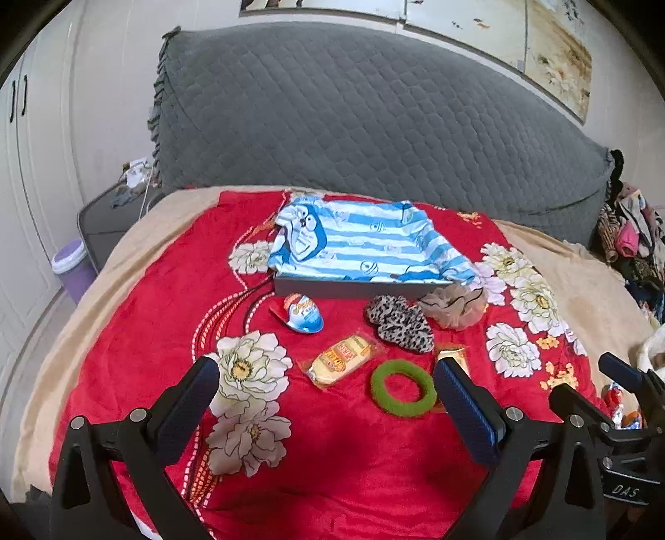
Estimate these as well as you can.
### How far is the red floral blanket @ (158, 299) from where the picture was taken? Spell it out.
thirty-four centimetres

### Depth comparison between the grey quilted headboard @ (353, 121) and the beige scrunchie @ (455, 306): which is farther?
the grey quilted headboard

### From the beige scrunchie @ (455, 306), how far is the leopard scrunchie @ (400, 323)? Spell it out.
nine centimetres

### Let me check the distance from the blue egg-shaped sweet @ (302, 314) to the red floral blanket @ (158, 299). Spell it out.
twenty-three centimetres

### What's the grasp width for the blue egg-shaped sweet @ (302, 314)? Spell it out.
four centimetres

